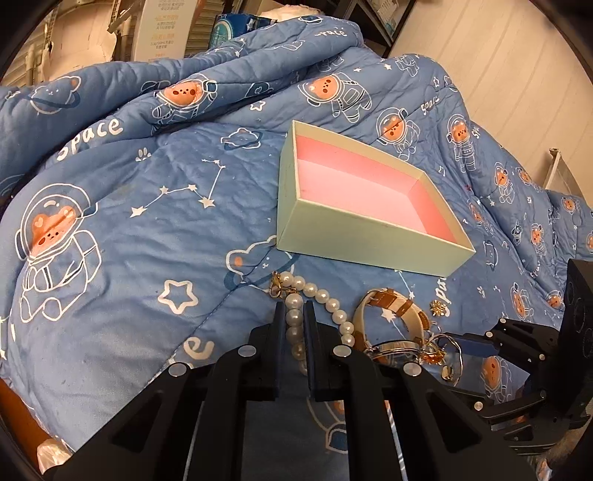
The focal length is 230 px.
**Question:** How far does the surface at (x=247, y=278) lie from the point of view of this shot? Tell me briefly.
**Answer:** Looks like 14.3 cm.

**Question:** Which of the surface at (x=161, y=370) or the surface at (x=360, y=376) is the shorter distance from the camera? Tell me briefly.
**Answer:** The closer one is the surface at (x=360, y=376).

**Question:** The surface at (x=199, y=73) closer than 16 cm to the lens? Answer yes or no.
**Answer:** No.

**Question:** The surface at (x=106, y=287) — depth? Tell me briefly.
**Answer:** Close to 9.4 cm.

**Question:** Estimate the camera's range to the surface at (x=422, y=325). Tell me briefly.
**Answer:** Close to 14.1 cm.

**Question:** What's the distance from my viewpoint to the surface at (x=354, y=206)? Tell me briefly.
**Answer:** It's roughly 23.8 cm from the lens.

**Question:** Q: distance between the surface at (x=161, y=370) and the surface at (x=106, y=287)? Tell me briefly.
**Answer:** It's about 5.7 cm.

